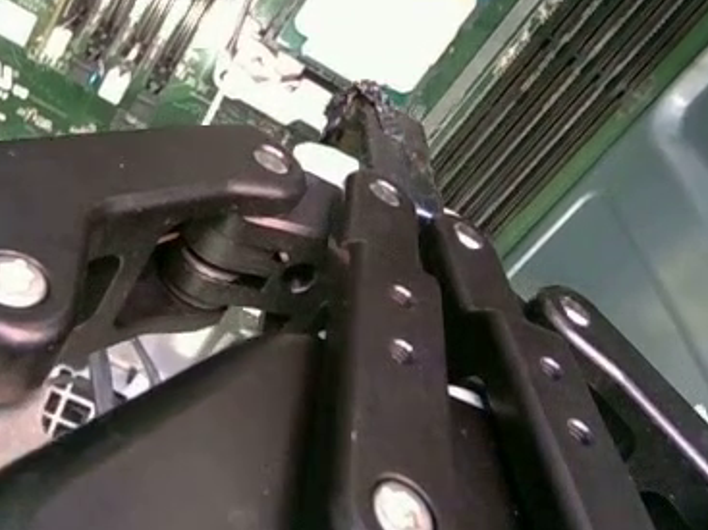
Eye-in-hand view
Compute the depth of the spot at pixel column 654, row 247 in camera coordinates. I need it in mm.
220mm
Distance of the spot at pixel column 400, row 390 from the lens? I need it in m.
0.080m
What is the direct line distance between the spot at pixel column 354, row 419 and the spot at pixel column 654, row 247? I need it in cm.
17.1cm
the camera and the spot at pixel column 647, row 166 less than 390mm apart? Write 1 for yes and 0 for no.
1
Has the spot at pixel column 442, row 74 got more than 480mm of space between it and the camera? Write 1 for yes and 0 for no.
0
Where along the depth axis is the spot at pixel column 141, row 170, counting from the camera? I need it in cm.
9.6cm
